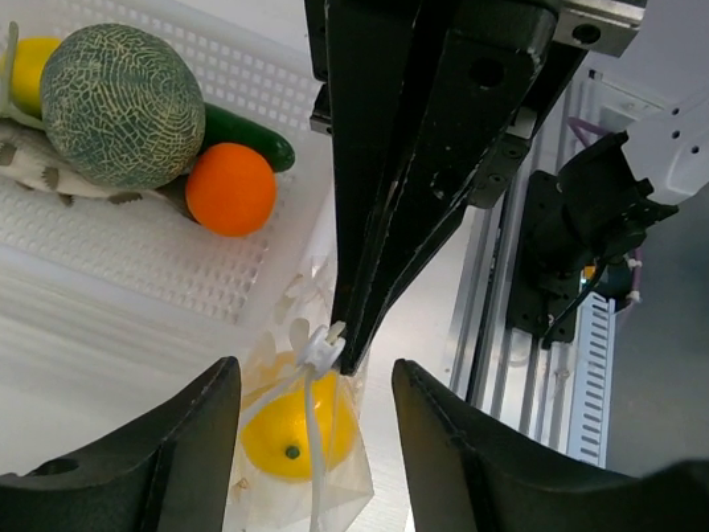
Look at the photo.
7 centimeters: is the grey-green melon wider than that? Yes.
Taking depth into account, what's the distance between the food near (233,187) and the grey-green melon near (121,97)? 10.2 centimeters.
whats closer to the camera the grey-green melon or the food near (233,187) The grey-green melon.
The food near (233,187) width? 7.1 centimeters.
